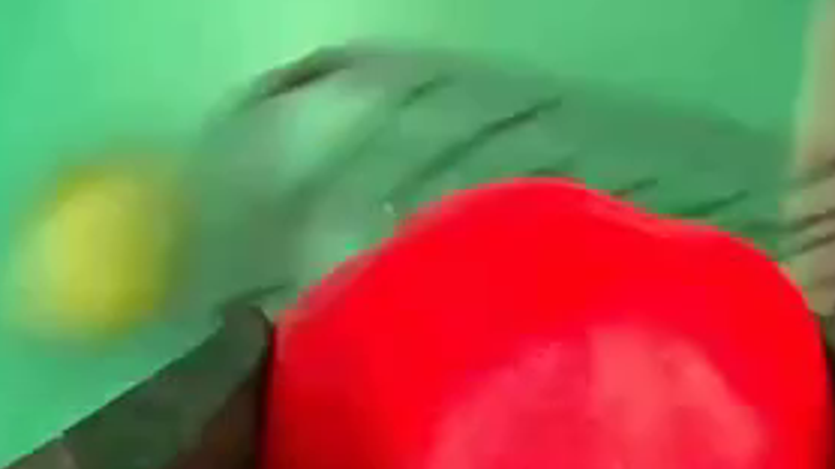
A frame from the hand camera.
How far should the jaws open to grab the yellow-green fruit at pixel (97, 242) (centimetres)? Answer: 4.1 centimetres
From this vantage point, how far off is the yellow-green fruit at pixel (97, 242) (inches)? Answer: 10.4 inches
